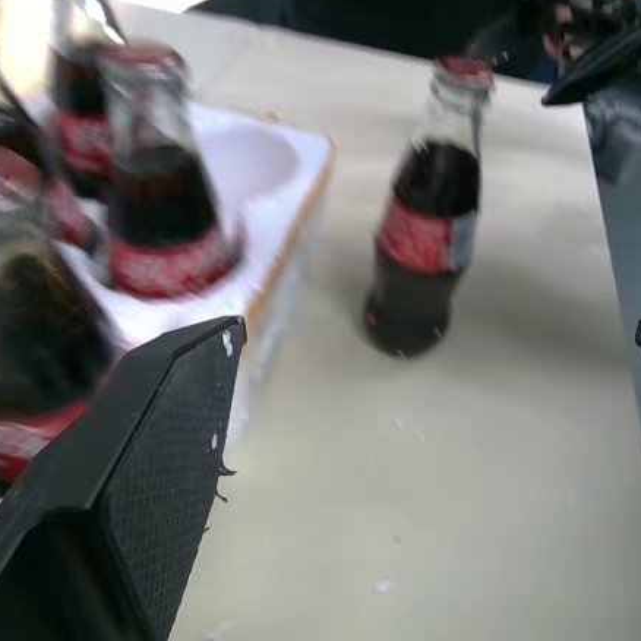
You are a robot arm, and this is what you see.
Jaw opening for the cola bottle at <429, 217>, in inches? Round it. About 2 inches, judging by the image.
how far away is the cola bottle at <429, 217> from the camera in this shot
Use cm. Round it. It's about 29 centimetres away.
